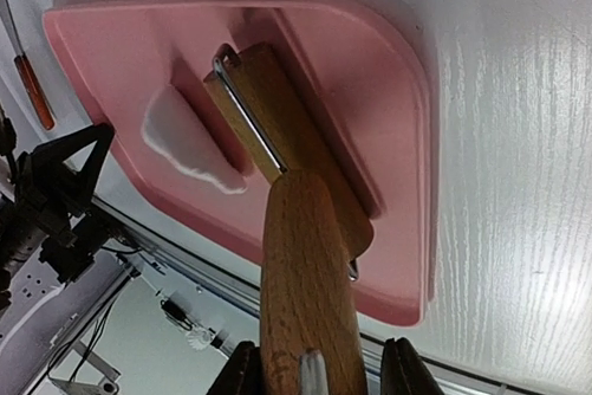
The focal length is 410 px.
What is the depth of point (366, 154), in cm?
17.3
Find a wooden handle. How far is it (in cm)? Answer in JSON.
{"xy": [307, 299], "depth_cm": 9.4}
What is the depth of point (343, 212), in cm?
16.8
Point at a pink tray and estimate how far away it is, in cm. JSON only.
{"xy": [121, 51], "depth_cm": 23.4}
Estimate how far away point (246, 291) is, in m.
0.424
